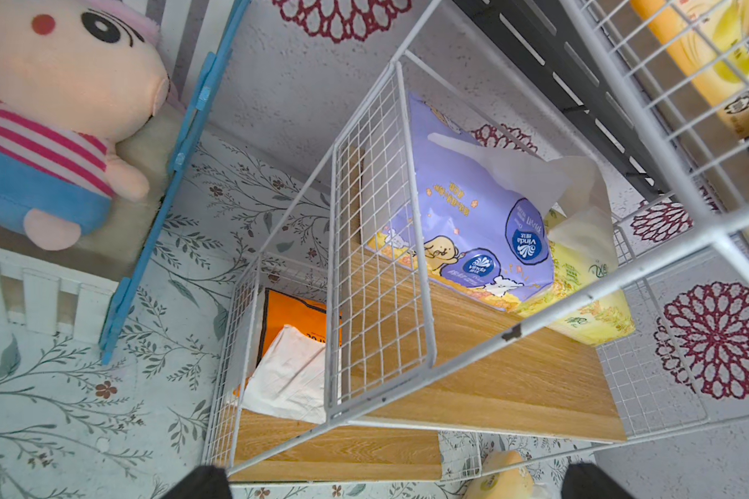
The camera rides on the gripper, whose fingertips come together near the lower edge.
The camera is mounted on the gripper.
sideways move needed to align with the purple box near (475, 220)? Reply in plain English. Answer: Measured sideways from the fingers, the position of the purple box near (475, 220) is 4.3 cm to the right.
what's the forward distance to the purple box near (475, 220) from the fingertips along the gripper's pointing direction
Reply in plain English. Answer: Along the tool axis, the purple box near (475, 220) sits beyond the tool tip by 15.9 cm.
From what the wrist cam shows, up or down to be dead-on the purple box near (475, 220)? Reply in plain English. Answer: In the gripper's camera frame, the direction toward the purple box near (475, 220) is up.
